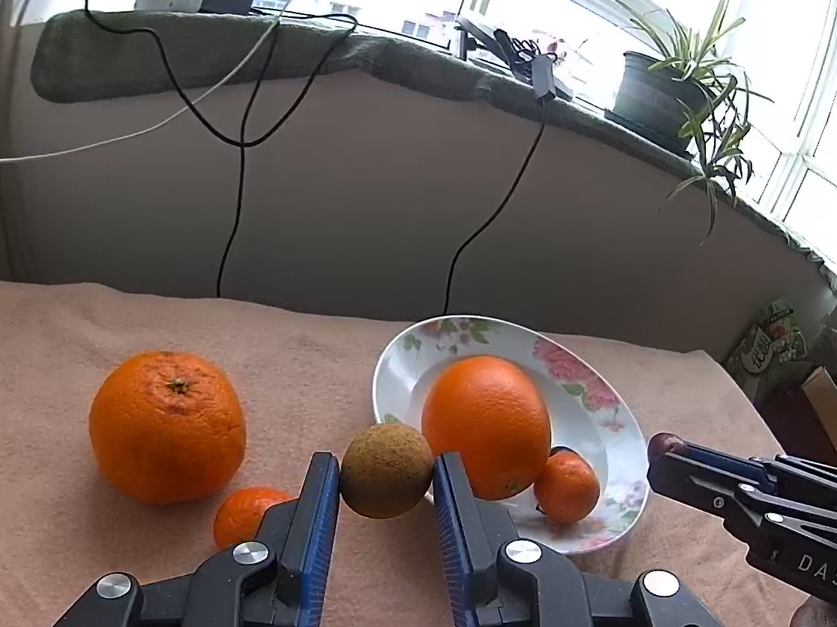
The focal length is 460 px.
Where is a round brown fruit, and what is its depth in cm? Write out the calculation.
Pixel: (387, 471)
Opposite edges: (374, 518), (398, 423)
Span in the image = sqrt((398 - 374)^2 + (518 - 423)^2) = 98 px
True span ≈ 2.6 cm
Distance = focal length * true span / span in the image = 460 * 2.6 / 98 = 12.2 cm
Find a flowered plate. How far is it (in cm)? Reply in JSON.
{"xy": [607, 418], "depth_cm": 27.9}
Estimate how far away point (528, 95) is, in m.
0.377
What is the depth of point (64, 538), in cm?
15.1
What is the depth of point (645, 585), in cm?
6.1
